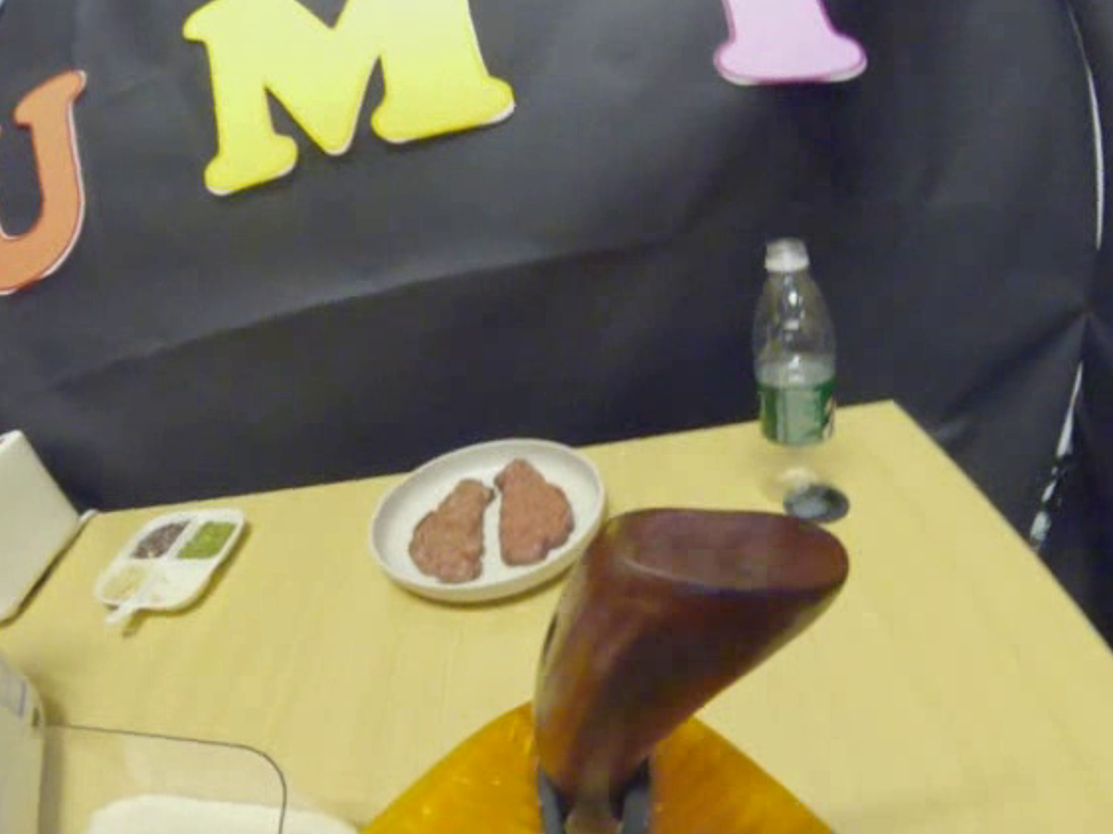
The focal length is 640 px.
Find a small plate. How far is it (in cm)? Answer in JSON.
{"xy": [475, 461], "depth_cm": 60.8}
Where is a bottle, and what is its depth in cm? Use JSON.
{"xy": [791, 323], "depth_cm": 42.2}
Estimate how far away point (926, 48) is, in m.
0.512
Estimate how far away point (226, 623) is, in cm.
46.8
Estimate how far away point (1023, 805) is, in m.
0.217
